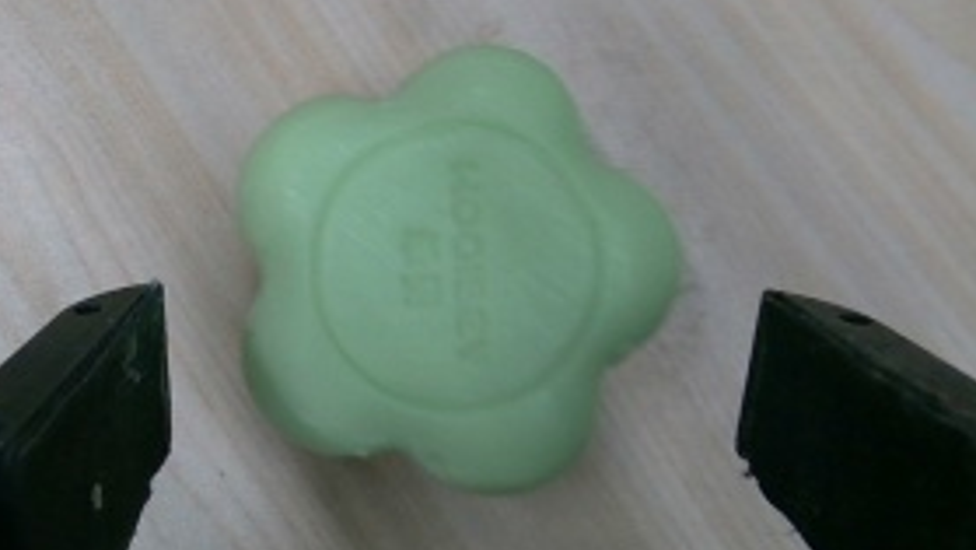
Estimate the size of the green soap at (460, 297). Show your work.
True size ≈ 6.1 cm
Edges: (460, 50), (460, 485)
Size in the image = 485 - 50 = 435 px
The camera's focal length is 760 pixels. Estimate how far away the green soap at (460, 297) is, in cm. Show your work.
Depth = focal length * true size / size in the image = 760 * 6.1 / 435 = 10.7 cm
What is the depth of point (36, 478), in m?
0.064
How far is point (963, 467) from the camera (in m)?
0.063
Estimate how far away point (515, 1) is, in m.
0.139
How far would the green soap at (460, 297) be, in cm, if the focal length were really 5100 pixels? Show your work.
Depth = focal length * true size / size in the image = 5100 * 6.1 / 435 = 71.5 cm
